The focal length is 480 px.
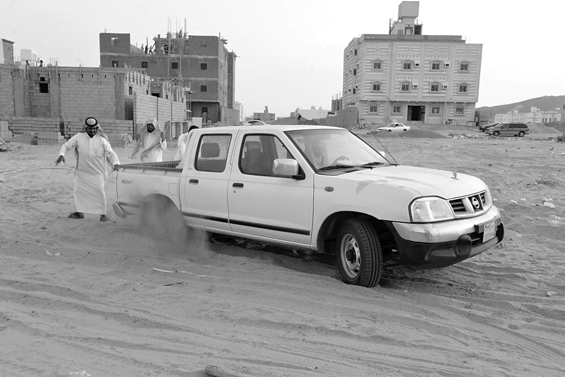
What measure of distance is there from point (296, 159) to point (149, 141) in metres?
5.57

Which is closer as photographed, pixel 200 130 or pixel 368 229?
pixel 368 229

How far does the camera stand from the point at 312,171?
514 cm

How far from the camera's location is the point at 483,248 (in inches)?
185

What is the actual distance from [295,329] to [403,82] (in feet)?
205

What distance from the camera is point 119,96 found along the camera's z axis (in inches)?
1222

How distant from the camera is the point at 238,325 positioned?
4090 millimetres

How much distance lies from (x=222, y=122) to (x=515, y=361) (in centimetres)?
6416

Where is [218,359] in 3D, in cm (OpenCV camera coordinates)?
(-46, 122, 344)

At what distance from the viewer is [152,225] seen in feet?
22.5

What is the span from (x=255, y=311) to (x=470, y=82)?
215 feet

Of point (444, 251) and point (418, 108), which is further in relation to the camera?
point (418, 108)

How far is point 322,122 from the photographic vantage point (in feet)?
230

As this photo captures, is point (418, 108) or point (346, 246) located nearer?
point (346, 246)

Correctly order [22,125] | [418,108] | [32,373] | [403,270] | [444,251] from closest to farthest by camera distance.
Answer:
[32,373] < [444,251] < [403,270] < [22,125] < [418,108]

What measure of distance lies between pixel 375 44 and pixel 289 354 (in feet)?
208

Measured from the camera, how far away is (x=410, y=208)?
4430 mm

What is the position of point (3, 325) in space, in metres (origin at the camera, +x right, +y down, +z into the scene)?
(-2.34, 1.15, 4.02)

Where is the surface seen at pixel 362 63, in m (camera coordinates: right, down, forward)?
(10.62, -16.58, 63.75)

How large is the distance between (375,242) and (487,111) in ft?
244

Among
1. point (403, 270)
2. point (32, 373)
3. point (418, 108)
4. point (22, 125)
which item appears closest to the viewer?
point (32, 373)

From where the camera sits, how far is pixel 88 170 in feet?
28.0

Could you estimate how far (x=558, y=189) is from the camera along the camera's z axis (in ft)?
35.2
